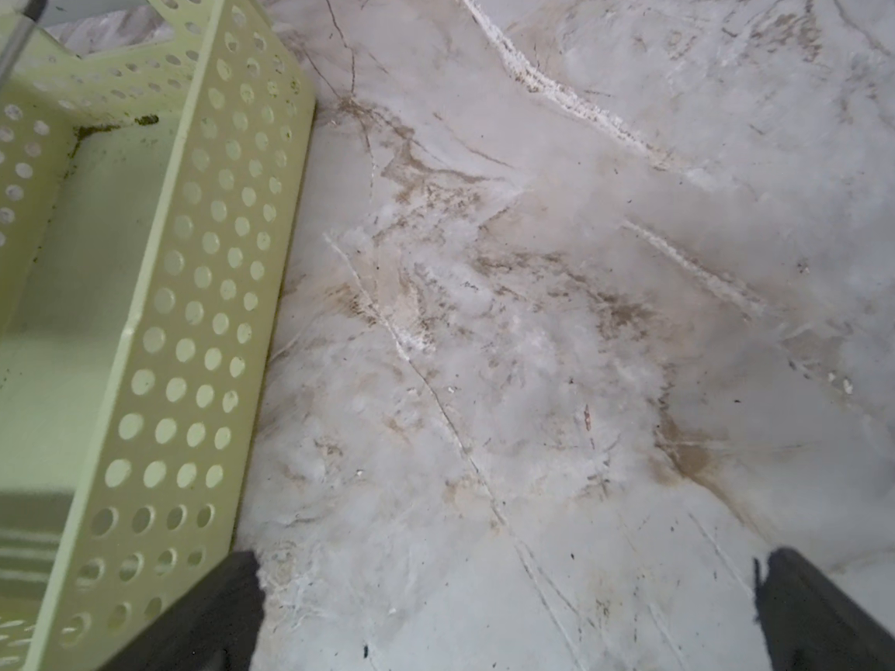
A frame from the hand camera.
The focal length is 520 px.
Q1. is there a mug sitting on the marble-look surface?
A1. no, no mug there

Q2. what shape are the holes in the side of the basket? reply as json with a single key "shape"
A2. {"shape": "round"}

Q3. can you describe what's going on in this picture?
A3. a pale green plastic basket with perforated sides sits on the left, on a whitish marble-look surface with brown and white veins. the rest of the surface is mostly clear apart from small specks. dark, blurry gripper tips poke in at the bottom left and bottom right.

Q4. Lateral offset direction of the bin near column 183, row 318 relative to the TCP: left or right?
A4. left

